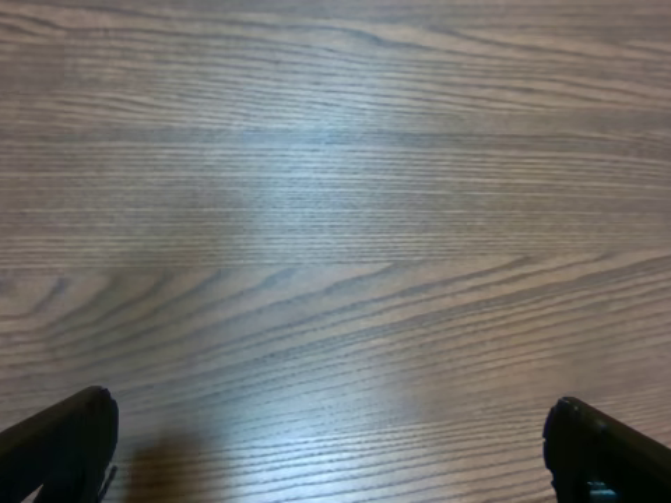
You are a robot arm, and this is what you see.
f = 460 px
Figure out whether point <105, 249> or point <533, 305> is nearer the camera. -> Point <105, 249>
Figure out whether point <309, 350> or point <579, 380> is nearer the camera. -> Point <309, 350>
i need the depth for point <315, 274>
Use cm. -> ~31.0 cm
Depth estimate for point <290, 408>, please. Use cm. -> ~31.4 cm
Could you estimate how far point <624, 102> is from the camera, in cm? -> ~35.1 cm
